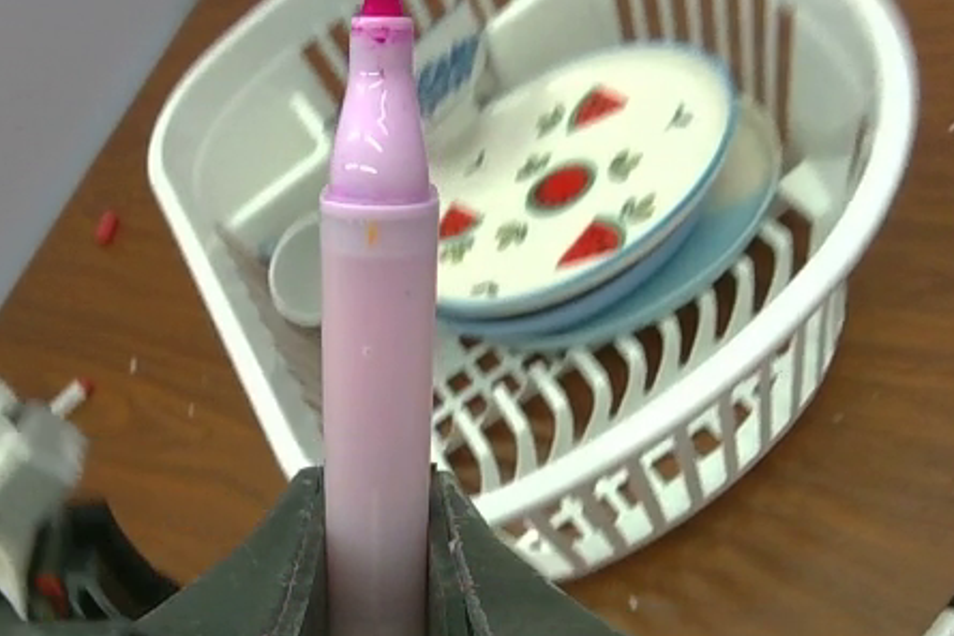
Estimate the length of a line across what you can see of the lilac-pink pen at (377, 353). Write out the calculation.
Actual size ≈ 1.4 cm
Endpoints: (322, 353), (431, 353)
Size in the image = 431 − 322 = 109 px
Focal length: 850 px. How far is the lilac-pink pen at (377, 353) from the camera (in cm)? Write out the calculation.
Distance = focal length × actual size ÷ size in the image = 850 × 1.4 ÷ 109 = 10.9 cm
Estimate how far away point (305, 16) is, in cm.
55.0
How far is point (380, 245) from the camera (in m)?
0.10
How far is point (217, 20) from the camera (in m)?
0.90
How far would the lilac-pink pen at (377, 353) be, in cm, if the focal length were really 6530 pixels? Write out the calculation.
Distance = focal length × actual size ÷ size in the image = 6530 × 1.4 ÷ 109 = 83.9 cm
